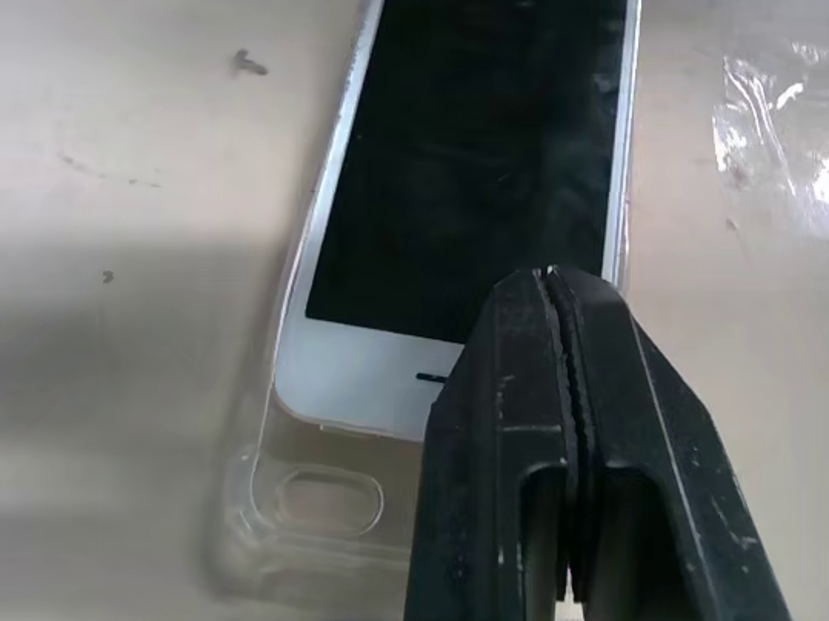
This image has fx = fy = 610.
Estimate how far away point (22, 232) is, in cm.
10.8
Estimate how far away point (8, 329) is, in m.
0.10
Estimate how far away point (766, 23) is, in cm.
14.7
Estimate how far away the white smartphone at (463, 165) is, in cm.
11.7
